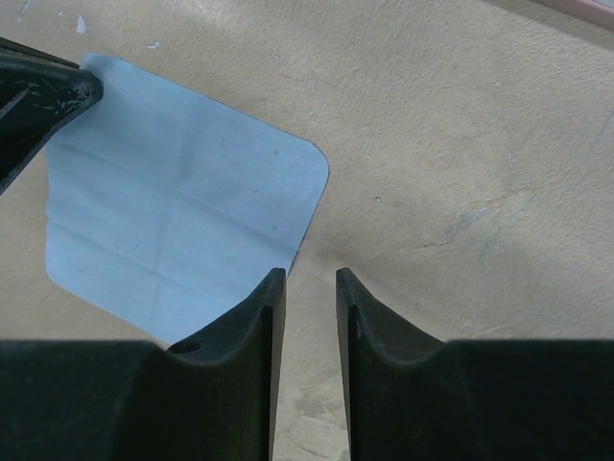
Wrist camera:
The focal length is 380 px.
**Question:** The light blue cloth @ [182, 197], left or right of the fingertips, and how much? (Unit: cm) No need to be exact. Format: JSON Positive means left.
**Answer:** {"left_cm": 6}

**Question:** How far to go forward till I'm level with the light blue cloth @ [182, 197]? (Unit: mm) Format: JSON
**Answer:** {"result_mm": 48}

